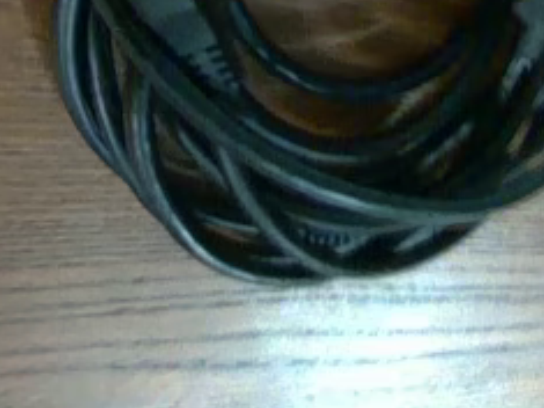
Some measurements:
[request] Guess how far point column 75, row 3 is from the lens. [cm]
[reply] 14.0
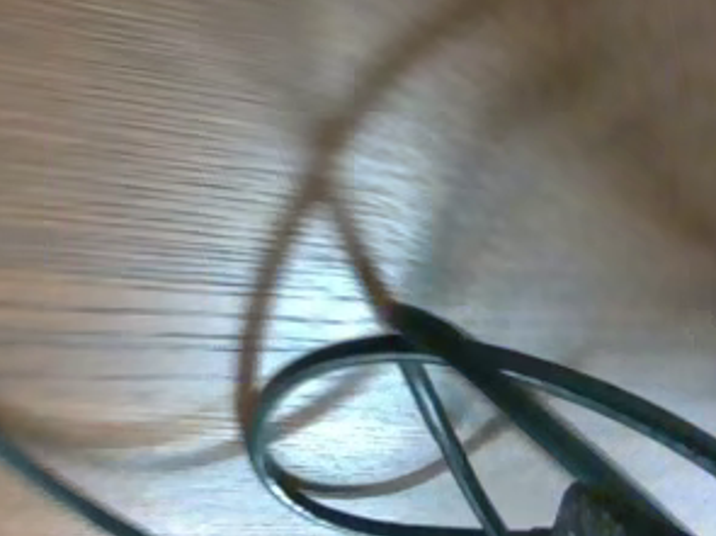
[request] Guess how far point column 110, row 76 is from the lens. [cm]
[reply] 13.8
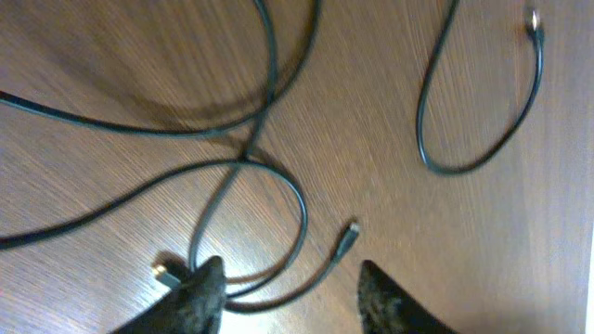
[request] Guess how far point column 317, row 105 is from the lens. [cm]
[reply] 23.8
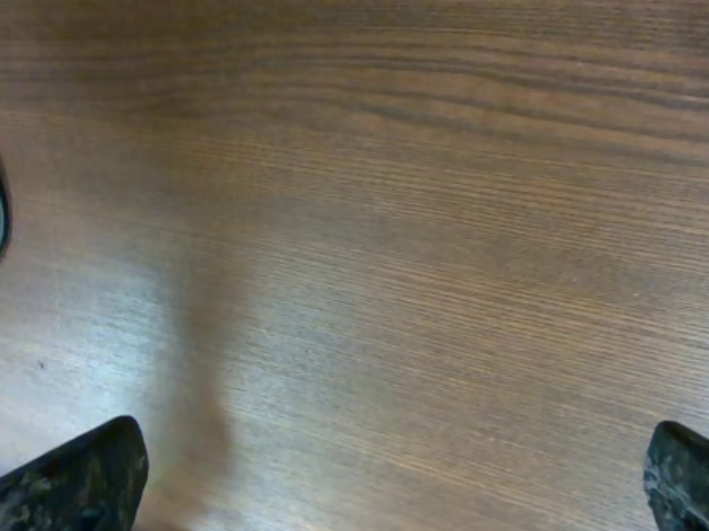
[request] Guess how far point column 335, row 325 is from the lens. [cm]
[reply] 26.1
